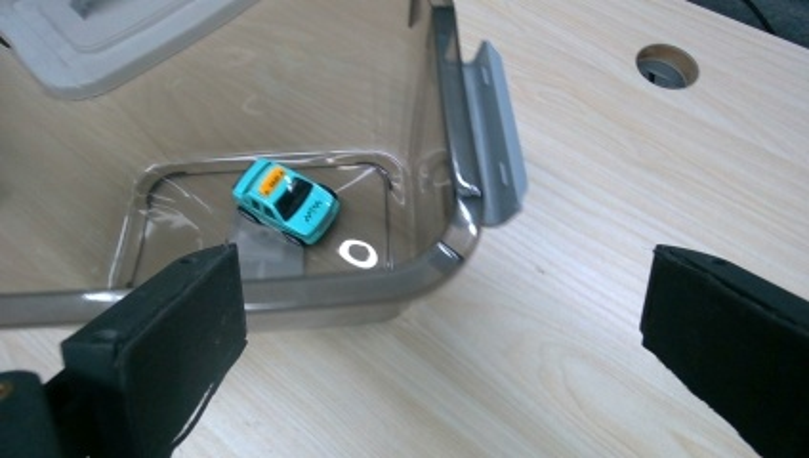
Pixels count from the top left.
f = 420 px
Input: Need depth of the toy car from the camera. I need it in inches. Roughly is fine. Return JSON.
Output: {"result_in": 10}
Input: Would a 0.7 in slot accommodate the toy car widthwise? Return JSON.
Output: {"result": false}
